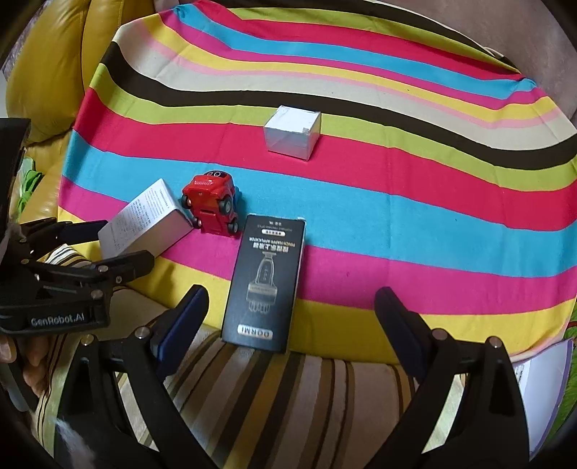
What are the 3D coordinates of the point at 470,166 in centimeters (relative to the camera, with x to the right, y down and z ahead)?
(23.5, -7.6, 21.6)

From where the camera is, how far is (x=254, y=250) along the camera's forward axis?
13.1cm

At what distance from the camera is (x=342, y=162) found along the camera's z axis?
21.3 cm

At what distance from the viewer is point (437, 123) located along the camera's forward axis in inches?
10.00

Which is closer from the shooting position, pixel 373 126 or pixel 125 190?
pixel 125 190

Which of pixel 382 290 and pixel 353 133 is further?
pixel 353 133

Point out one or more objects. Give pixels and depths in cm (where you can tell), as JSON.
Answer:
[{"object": "black carton", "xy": [265, 281], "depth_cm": 12.3}, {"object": "white booklet", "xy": [544, 378]}, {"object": "car", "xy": [213, 205], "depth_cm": 14.6}]

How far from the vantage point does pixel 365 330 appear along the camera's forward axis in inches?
5.63

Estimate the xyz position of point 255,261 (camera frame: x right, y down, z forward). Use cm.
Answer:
(-2.1, 2.2, 12.8)

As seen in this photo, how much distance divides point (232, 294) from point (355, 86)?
0.338m

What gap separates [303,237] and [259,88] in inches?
10.46

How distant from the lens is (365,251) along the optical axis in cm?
17.0

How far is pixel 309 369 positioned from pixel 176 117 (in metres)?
0.336

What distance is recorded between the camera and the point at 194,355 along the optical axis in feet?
0.365

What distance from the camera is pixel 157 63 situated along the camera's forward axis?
0.269 m

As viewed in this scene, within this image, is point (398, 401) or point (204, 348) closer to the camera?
point (398, 401)

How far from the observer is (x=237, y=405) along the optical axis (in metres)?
0.086

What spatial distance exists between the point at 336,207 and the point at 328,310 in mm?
87
